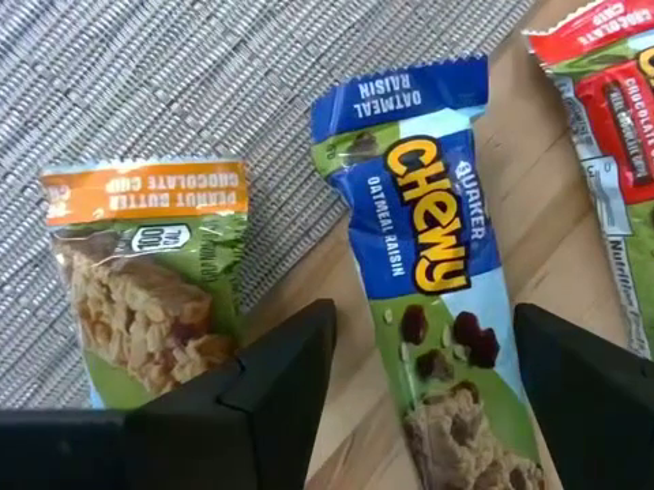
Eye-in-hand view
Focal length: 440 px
If the wrist camera rolled 180 degrees about its lens axis, on which side of the orange-topped bar at pixel [149, 274] would the blue-topped Chewy bar at pixel [414, 245] appear, right or left?
Left
Of the left or right border of the picture, which does the orange-topped bar at pixel [149, 274] sit nearer to?
Left
